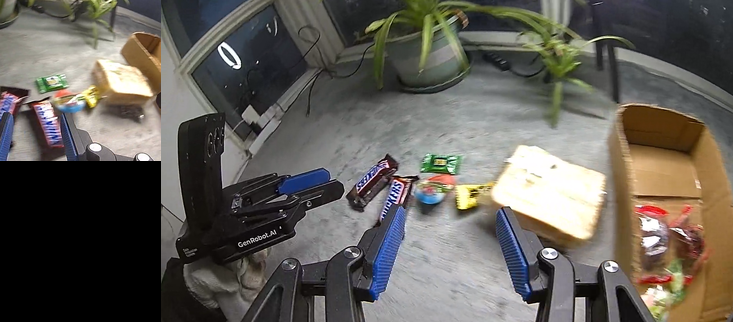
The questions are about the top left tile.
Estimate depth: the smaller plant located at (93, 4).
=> Its depth is about 32.2 cm.
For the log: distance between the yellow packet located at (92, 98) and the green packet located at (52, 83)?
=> They're about 6.6 cm apart.
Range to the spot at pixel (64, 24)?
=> The spot at pixel (64, 24) sits about 37.6 cm away.
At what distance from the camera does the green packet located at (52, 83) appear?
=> Estimated at 24.4 cm.
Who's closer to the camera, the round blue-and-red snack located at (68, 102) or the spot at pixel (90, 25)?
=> The round blue-and-red snack located at (68, 102) is closer.
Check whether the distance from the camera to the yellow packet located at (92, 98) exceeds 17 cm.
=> yes
